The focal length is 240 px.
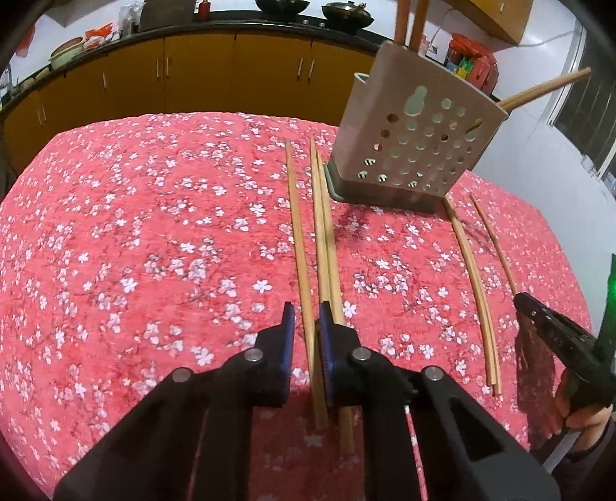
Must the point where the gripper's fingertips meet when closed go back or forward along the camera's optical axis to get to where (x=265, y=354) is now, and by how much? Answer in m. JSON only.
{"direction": "back", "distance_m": 0.053}

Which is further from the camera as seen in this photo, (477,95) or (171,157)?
(171,157)

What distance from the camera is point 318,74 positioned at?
1008 millimetres

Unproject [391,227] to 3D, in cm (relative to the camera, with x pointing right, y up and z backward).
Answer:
(7.8, 2.2, -20.9)

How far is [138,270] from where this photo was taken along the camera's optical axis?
0.433 feet

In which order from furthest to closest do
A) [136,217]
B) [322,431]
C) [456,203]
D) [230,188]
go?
[456,203] → [230,188] → [136,217] → [322,431]

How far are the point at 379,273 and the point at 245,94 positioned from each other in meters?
1.302

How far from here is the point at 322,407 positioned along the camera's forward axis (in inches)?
4.41

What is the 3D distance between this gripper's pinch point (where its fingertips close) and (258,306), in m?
0.031

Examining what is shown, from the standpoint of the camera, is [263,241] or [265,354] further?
[263,241]

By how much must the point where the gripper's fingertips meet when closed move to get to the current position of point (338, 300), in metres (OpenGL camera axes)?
(0.021, 0.004, -0.018)

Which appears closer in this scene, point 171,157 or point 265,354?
point 265,354

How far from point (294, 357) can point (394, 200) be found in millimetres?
174

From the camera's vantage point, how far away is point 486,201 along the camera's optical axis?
0.320m

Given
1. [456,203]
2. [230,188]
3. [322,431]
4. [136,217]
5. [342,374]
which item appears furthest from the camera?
[456,203]

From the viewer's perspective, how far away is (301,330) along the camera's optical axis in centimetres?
13.8

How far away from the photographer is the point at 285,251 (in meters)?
0.168

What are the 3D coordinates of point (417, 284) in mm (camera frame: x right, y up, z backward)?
(89, -27, -177)

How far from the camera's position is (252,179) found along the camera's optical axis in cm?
20.6

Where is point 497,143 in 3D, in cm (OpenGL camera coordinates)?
(154.8, 87.3, -129.9)

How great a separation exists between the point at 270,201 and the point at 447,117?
0.163 m

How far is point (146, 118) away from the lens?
241 millimetres

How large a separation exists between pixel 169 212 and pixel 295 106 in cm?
127.4

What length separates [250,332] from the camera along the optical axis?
130mm

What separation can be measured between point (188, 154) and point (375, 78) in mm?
191

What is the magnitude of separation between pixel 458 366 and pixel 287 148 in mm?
268

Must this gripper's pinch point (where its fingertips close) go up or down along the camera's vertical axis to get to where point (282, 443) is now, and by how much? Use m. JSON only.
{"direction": "down", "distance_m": 0.068}
